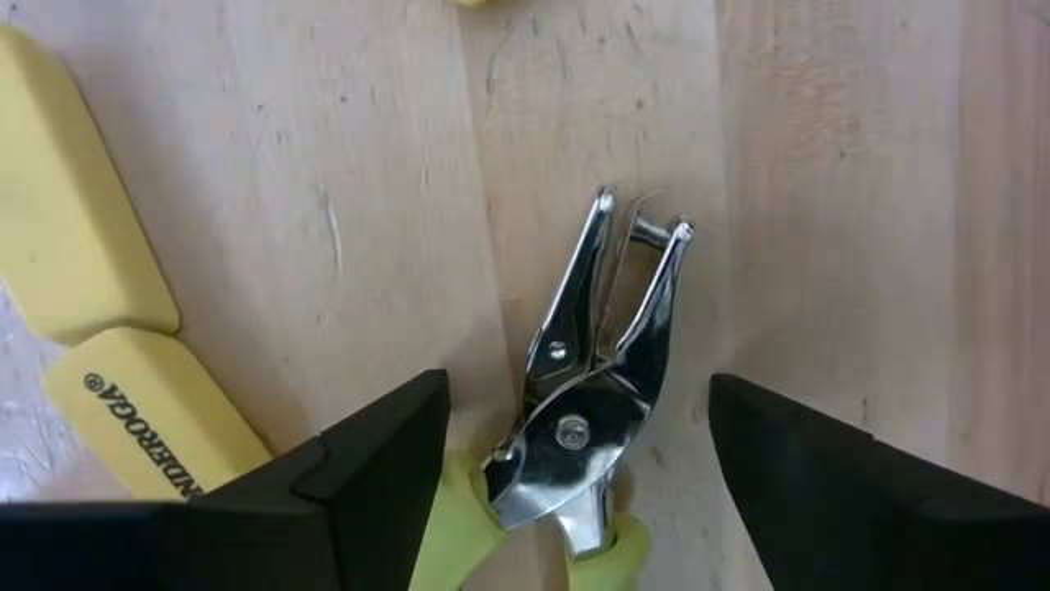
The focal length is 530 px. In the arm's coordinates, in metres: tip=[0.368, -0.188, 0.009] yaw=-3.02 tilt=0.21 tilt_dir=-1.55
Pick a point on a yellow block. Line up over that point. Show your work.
Yellow block: at (136, 394)
Going straight down, the gripper lands at: (578, 394)
Gap right in the picture ~ -0.077 m
Gap up in the picture ~ 0.006 m
Picture right, in the arm's axes = (cos(yaw), sin(yaw)) = (cos(-3.02), sin(-3.02)) = (-0.993, -0.121)
Picture up, in the arm's axes = (-sin(yaw), cos(yaw)) = (0.121, -0.993)
Move = gap right * picture right + gap up * picture up = -0.077 * (-0.993, -0.121) + 0.006 * (0.121, -0.993) = (0.077, 0.003) m
New position = tip + move = (0.368, -0.188) + (0.077, 0.003) = (0.445, -0.185) m
Distance to move = sqrt(0.077**2 + 0.003**2) = 0.077 m
Lined up before moving (within 0.02 m)? 0.077 >= 0.02, so no
